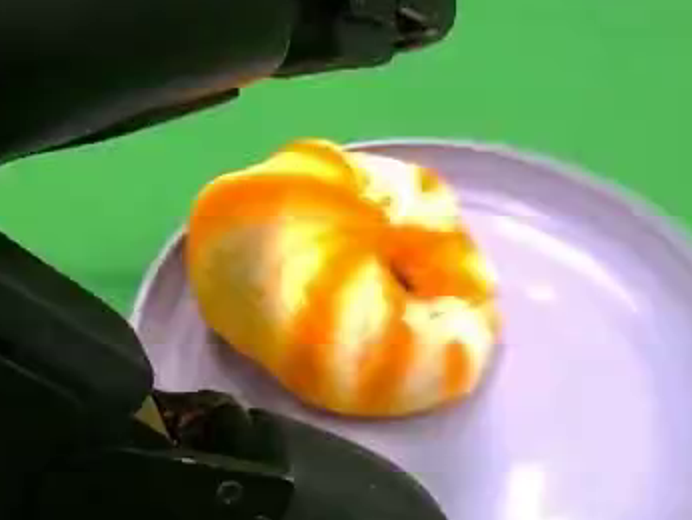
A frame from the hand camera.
### I need to know which is nearer the camera, pixel column 505, row 183 or pixel column 303, row 271.
Pixel column 303, row 271.

### Depth reading at pixel column 615, row 347, in inches?
11.0 inches.

### I want to know how far pixel column 303, row 271 is from pixel column 615, row 347. Use inches.
4.6 inches.

### Estimate the distance from the camera to pixel column 411, row 453. Use inches.
9.7 inches.

### Give me the range from the camera to pixel column 331, row 115. Use inches.
15.5 inches.

### What's the z-distance of pixel column 685, row 309 from the camera, in inches?
11.1 inches.

### Tell me the distance from the viewpoint to pixel column 541, row 77. Use inches.
17.0 inches.

